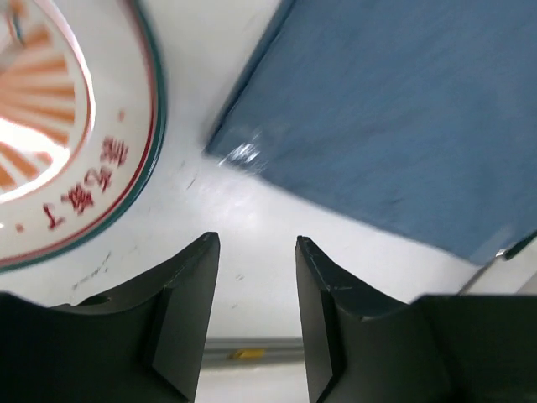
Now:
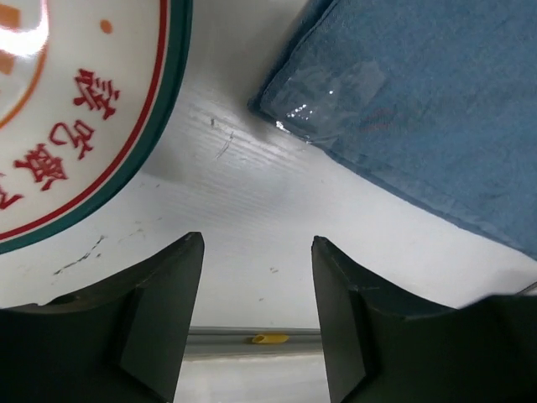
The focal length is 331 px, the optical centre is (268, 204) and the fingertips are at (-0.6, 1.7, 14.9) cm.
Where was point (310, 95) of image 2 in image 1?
[242, 140]
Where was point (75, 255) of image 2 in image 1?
[89, 270]
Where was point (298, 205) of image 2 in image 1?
[248, 220]
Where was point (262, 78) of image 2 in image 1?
[211, 132]
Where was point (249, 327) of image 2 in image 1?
[227, 337]
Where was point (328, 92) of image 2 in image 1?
[254, 137]
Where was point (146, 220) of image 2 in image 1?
[140, 239]
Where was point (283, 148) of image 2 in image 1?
[231, 177]
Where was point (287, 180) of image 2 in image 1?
[238, 201]
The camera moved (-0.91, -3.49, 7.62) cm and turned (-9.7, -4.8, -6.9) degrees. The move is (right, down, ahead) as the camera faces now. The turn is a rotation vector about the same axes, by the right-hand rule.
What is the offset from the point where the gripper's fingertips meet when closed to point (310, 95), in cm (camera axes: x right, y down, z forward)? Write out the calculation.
Same point in image 1: (242, 140)
Lens distortion: small
Corrected for the turn = (242, 140) rotated by (9.7, 4.8, 6.9) degrees = (281, 78)
Shift in x = 281 - 310 = -29 px
Pixels from centre = 281 - 268 = 13 px
Depth = (focal length * move right - pixels from centre * move ahead) / shift = (331 * (-0.91) - 13 * 7.62) / (-29) = (-301.21 - 99.06) / (-29) = -400.27 / (-29) = 13.8 cm
Right of the camera = (x - centre x) * depth / focal length = (310 - 268) * 13.8 / 331 = 1.8 cm
Down from the camera = (y - centre y) * depth / focal length = (95 - 204) * 13.8 / 331 = -4.5 cm
From the fingertips = (right, down, depth) - fingertips = (1.8, -4.5, 13.8) - (-0.6, 1.7, 14.9) = (2.4, -6.2, -1.1) cm
If I closed now, would that point be between the fingertips? no
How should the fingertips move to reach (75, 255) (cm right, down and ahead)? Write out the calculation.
Same point in image 1: (89, 270)
Lens distortion: small
Corrected for the turn = (89, 270) rotated by (9.7, 4.8, 6.9) degrees = (123, 193)
Shift in y = 193 - 255 = -62 px
Pixels from centre = 193 - 204 = -11 px
Depth = (focal length * move down - pixels from centre * move ahead) / shift = (331 * (-3.49) - (-11) * 7.62) / (-62) = (-1155.19 - (-83.82)) / (-62) = -1071.37 / (-62) = 17.3 cm
Right of the camera: about -10.2 cm
Down from the camera: about 2.7 cm
From the fingertips = (right, down, depth) - fingertips = (-10.2, 2.7, 17.3) - (-0.6, 1.7, 14.9) = (-9.6, 1.0, 2.4) cm
If I closed now, would that point be between the fingertips? no
